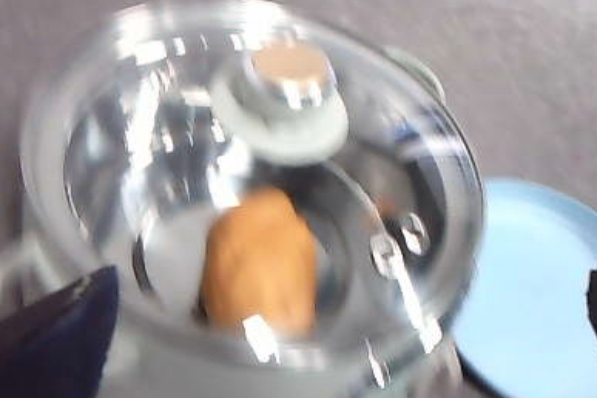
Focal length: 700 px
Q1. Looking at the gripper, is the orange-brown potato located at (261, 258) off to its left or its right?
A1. left

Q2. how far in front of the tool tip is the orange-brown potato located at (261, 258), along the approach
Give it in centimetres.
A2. 21.1cm

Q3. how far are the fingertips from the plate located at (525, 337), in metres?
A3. 0.397m

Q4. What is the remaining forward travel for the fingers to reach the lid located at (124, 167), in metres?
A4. 0.249m

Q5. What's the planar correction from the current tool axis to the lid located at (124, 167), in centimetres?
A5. 13.0cm to the left; 7.8cm down

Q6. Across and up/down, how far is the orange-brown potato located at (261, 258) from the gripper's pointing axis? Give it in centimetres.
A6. 5.1cm to the left; 11.5cm down

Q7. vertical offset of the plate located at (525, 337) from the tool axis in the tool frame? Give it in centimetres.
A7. 22.9cm down

